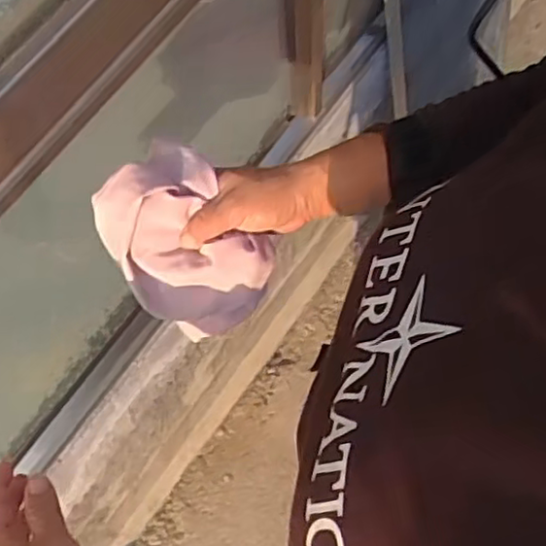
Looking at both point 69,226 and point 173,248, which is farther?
point 69,226

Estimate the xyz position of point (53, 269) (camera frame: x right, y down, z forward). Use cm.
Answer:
(-51.6, -0.8, 160.1)

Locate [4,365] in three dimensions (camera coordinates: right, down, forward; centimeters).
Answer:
(-62.1, 21.5, 156.5)

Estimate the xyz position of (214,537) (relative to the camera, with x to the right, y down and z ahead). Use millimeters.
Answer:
(-116, 522, 1328)

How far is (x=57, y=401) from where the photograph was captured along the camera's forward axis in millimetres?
867

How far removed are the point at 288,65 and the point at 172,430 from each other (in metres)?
0.680

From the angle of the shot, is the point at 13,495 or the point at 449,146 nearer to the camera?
the point at 13,495

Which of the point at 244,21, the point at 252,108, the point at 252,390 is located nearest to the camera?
the point at 244,21

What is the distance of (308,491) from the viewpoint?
0.314m

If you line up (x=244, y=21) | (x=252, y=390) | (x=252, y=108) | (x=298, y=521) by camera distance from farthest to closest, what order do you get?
(x=252, y=390) → (x=252, y=108) → (x=244, y=21) → (x=298, y=521)

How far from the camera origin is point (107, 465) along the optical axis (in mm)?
1045

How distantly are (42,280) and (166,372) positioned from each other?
68.5 cm

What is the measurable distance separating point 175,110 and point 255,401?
2.605ft

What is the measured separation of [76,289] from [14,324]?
6.59 inches

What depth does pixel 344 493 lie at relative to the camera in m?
0.292

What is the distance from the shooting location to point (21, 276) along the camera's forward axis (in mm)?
1553

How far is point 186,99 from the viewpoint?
776 millimetres

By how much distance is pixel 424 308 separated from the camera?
315 millimetres

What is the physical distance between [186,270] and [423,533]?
322mm

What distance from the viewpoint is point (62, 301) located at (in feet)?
5.307

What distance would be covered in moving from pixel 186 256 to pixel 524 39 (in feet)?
5.169

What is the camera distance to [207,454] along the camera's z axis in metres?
1.391

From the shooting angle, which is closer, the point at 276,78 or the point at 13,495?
the point at 13,495
